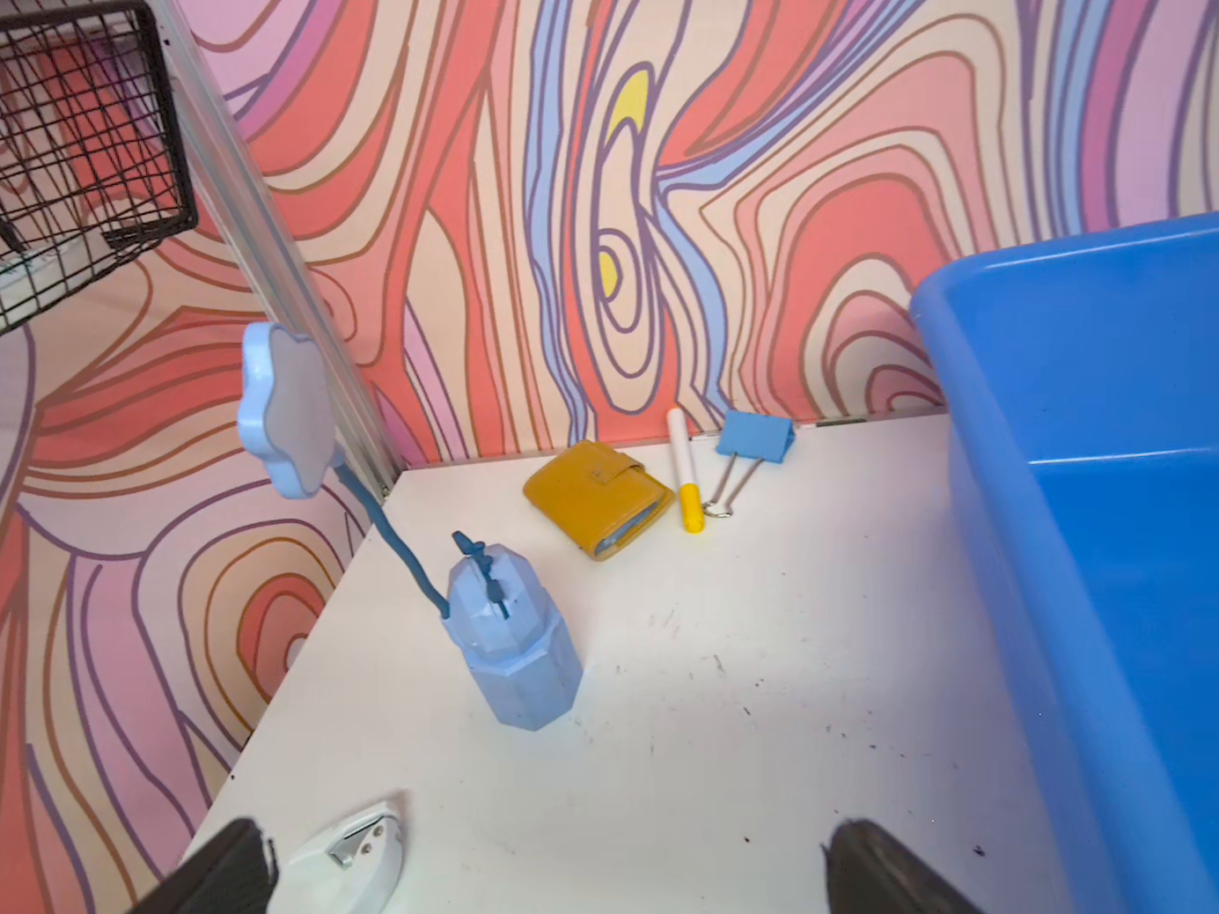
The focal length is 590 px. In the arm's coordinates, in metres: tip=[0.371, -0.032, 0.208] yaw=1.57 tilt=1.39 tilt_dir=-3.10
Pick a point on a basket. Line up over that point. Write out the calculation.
Basket: at (1207, 549)
Where the gripper would land: below the picture
Gap right in the picture: about 0.301 m
Gap up in the picture: about 0.183 m
Picture right, in the arm's axes = (cos(yaw), sin(yaw)) = (cos(1.57), sin(1.57)) = (0.001, 1.000)
Picture up, in the arm's axes = (-sin(yaw), cos(yaw)) = (-1.000, 0.001)
Move = gap right * picture right + gap up * picture up = 0.301 * (0.001, 1.000) + 0.183 * (-1.000, 0.001) = (-0.183, 0.301) m
New position = tip + move = (0.371, -0.032) + (-0.183, 0.301) = (0.188, 0.269) m
Length of the move = sqrt((-0.183)^2 + 0.301^2) = 0.352 m
Lined up before the move (within 0.02 m)? 0.352 >= 0.02, so no
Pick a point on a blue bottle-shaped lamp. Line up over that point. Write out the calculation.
Blue bottle-shaped lamp: at (520, 639)
Where the gripper would land: below the picture
Gap right in the picture: about -0.046 m
Gap up in the picture: about 0.160 m
Picture right, in the arm's axes = (cos(yaw), sin(yaw)) = (cos(1.57), sin(1.57)) = (0.001, 1.000)
Picture up, in the arm's axes = (-sin(yaw), cos(yaw)) = (-1.000, 0.001)
Move = gap right * picture right + gap up * picture up = -0.046 * (0.001, 1.000) + 0.160 * (-1.000, 0.001) = (-0.160, -0.046) m
New position = tip + move = (0.371, -0.032) + (-0.160, -0.046) = (0.211, -0.078) m
Length of the move = sqrt((-0.160)^2 + (-0.046)^2) = 0.166 m
Lined up before the move (within 0.02 m)? 0.166 >= 0.02, so no
